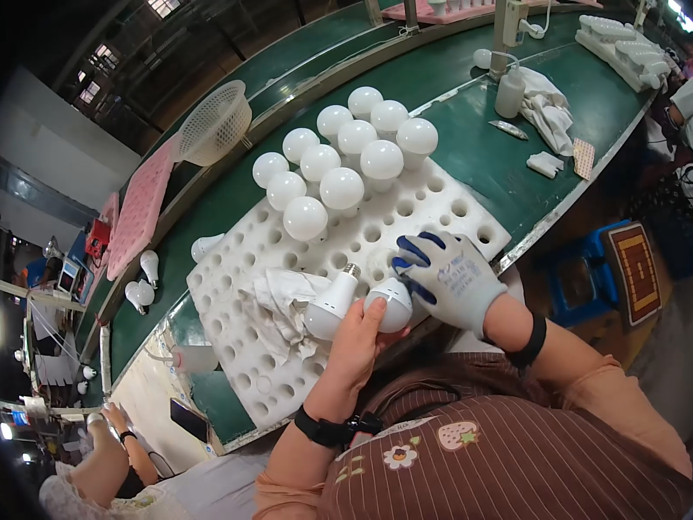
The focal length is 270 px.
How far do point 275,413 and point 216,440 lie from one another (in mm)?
290

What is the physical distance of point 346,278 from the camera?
389 millimetres

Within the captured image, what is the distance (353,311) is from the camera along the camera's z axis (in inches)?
13.87

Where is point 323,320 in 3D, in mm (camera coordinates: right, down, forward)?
(-31, 82, 356)

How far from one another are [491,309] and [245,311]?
0.389 meters

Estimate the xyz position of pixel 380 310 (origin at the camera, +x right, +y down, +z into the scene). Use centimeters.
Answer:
(4.0, 6.0, 31.4)

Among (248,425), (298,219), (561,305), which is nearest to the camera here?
(298,219)

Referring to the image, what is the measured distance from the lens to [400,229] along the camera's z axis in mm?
419

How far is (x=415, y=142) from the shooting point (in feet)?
1.239

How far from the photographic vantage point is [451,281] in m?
0.274

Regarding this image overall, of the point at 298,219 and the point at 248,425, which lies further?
the point at 248,425

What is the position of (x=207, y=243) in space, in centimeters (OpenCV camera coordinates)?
(-32.8, -4.1, 56.7)

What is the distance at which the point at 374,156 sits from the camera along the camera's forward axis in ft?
1.226

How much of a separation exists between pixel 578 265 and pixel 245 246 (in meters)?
1.179

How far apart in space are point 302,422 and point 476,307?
0.252 meters

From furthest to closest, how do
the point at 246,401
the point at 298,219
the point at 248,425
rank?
the point at 248,425 → the point at 246,401 → the point at 298,219

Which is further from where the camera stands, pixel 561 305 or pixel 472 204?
pixel 561 305

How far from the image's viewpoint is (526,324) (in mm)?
244

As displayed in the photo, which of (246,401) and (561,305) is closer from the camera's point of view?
(246,401)

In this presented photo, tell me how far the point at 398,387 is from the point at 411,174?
353 millimetres

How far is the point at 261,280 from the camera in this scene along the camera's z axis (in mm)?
388

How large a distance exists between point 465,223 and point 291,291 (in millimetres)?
287

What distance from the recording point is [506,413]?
19.4 cm
